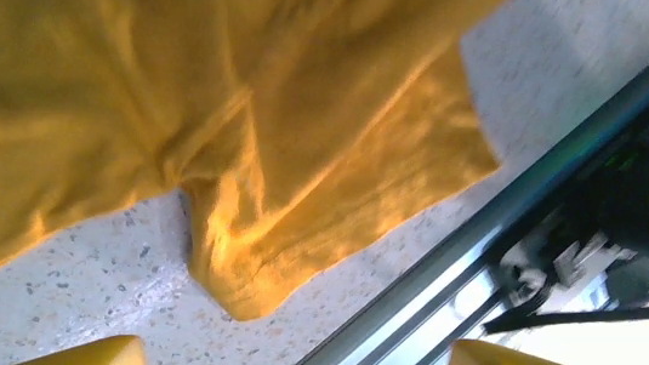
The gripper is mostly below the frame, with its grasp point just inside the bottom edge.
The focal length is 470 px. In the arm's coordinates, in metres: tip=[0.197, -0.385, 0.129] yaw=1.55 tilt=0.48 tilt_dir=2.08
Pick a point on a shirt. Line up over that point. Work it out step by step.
Shirt: pixel (266, 58)
Where the gripper would land: (187, 217)
Error right in the picture ≈ 0.035 m
Error up in the picture ≈ 0.062 m
Picture right, in the arm's axes = (cos(yaw), sin(yaw)) = (cos(1.55), sin(1.55)) = (0.021, 1.000)
Picture up, in the arm's axes = (-sin(yaw), cos(yaw)) = (-1.000, 0.021)
Move = error right · picture right + error up · picture up = 0.035 · (0.021, 1.000) + 0.062 · (-1.000, 0.021) = (-0.061, 0.036) m
Target = tip + move = (0.197, -0.385) + (-0.061, 0.036) = (0.136, -0.349) m
Distance to move = √((-0.061)² + 0.036²) = 0.071 m
Already lined up (within 0.02 m)? 0.071 ≥ 0.02, so no
